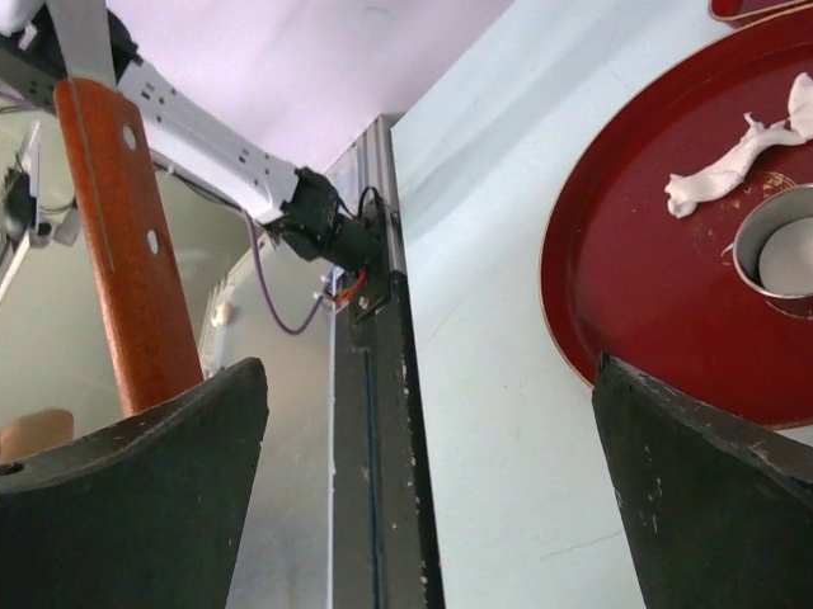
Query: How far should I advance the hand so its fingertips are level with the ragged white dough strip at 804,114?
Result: 23.9 cm
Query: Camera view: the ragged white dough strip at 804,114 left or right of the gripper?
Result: Right
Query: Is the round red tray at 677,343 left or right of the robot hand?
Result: Right
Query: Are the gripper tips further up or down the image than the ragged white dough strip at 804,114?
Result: Down
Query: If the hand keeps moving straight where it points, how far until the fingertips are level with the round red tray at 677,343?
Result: 12.9 cm
